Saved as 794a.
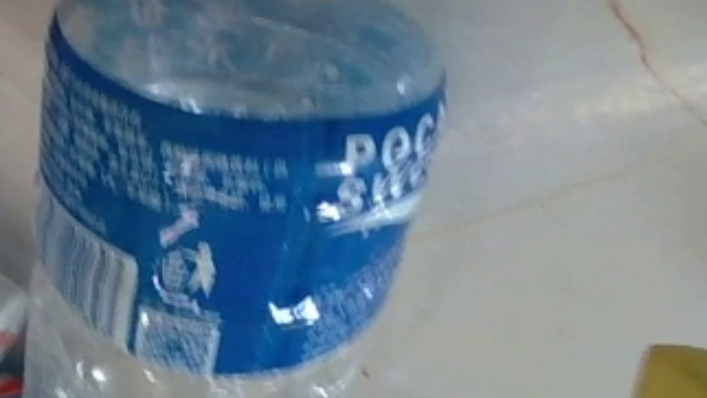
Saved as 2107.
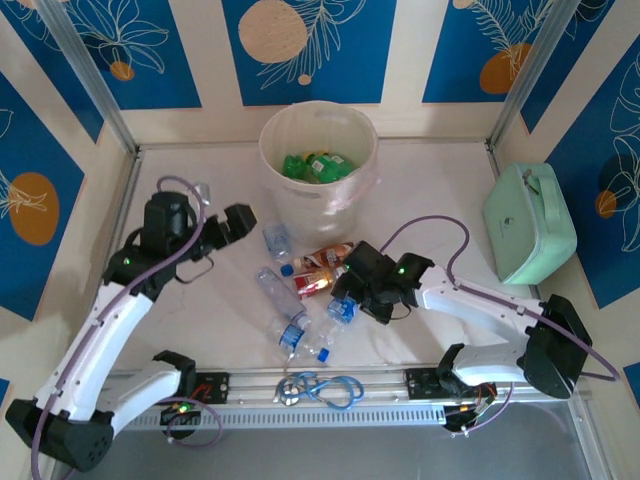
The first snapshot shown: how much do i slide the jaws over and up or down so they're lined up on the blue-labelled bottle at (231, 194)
0.5 cm to the left and 0.8 cm up.
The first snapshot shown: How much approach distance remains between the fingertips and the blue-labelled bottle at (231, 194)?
Approx. 2.6 cm.
